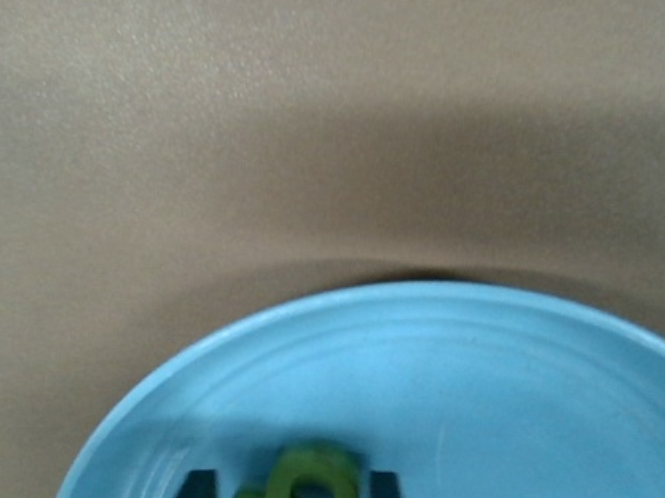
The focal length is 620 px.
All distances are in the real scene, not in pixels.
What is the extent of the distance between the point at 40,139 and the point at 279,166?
0.06m

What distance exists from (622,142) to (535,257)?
33 millimetres

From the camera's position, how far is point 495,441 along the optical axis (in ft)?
0.52

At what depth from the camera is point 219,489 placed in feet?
0.54

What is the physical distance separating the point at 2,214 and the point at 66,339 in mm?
37

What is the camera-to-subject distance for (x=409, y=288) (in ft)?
0.42

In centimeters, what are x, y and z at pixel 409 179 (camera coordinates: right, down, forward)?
(1.9, -1.7, 15.3)

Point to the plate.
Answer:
[579,415]

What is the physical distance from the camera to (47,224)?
161 millimetres

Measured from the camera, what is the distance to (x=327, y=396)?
0.16 m

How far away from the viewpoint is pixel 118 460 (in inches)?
6.03

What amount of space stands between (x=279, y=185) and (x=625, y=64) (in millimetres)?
85

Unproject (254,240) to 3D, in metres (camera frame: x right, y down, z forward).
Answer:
(-0.020, -0.002, 0.158)

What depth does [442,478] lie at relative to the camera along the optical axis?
0.16m

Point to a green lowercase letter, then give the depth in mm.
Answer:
(305, 494), 156 mm

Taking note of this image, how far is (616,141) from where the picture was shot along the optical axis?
148mm
